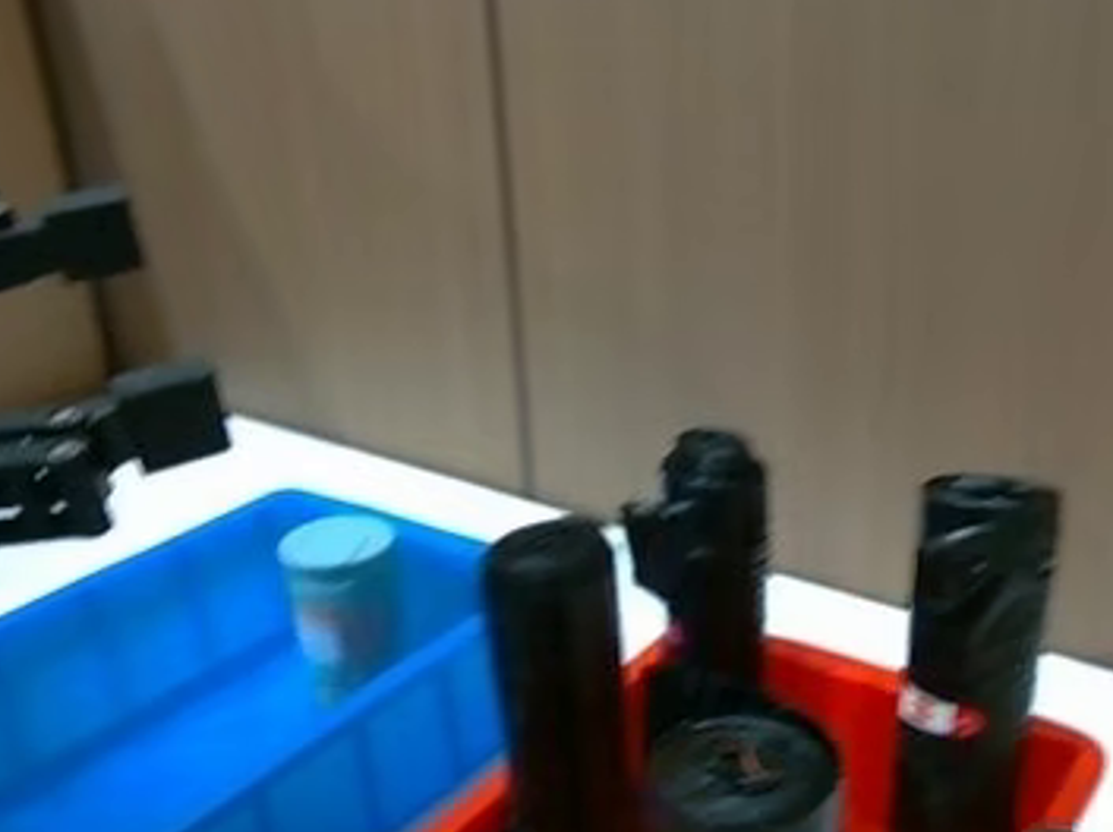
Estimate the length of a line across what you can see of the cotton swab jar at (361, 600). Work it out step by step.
True size ~ 4.4 cm
Endpoints: (294, 615), (399, 592)
Size in pixels = sqrt((399 - 294)**2 + (615 - 592)**2) = 107 px
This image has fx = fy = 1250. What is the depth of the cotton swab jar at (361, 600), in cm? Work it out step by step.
Depth = focal length * true size / size in pixels = 1250 * 4.4 / 107 = 51.4 cm
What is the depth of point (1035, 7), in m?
0.507
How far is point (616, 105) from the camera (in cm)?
63.1
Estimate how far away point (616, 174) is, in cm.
64.6
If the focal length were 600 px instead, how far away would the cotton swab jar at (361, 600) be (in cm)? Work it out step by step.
Depth = focal length * true size / size in pixels = 600 * 4.4 / 107 = 24.7 cm
